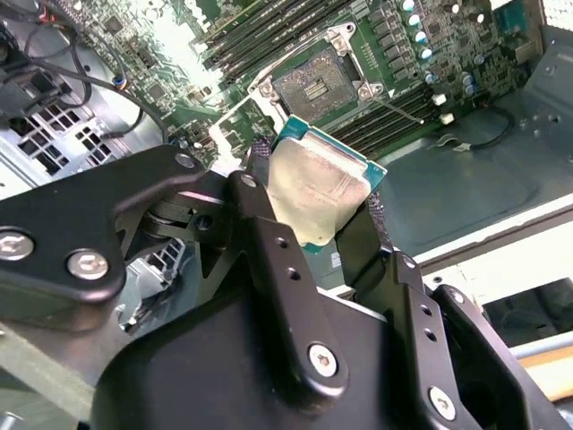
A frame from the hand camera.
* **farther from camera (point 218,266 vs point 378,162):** point 378,162
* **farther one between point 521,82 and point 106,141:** point 106,141
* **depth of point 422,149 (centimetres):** 32.9
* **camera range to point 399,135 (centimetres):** 33.1
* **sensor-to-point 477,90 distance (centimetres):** 30.6
